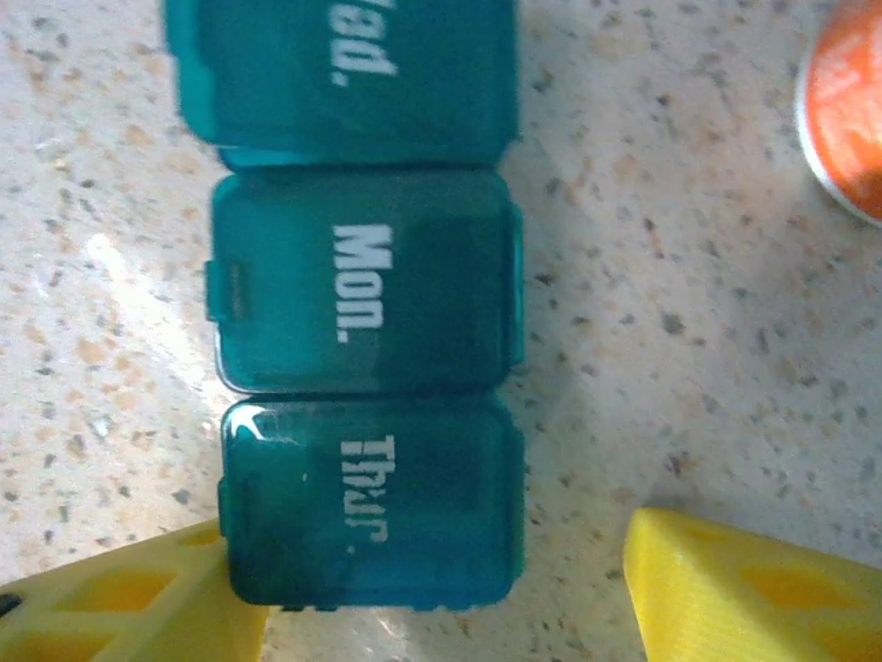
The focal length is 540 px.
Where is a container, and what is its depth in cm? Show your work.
Position in the image: (365, 415)
Edge pixels: (218, 503), (524, 500)
Apparent span = √((524 − 218)² + (503 − 500)²) = 306 px
Physical span ≈ 4.2 cm
Depth = focal length × physical span ÷ apparent span = 540 × 4.2 ÷ 306 = 7.4 cm
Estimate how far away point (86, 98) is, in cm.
9.1
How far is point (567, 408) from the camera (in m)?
0.092
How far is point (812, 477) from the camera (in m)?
0.092
